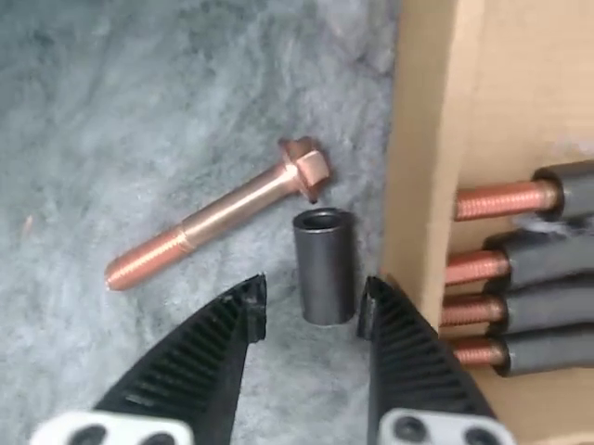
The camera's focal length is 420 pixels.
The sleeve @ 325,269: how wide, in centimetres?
2 centimetres

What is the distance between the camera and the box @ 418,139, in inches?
4 inches

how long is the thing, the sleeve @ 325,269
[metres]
0.04 metres

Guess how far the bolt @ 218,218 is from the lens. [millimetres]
121 millimetres

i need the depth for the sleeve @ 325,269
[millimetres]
124 millimetres

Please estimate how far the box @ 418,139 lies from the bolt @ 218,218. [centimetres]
6 centimetres

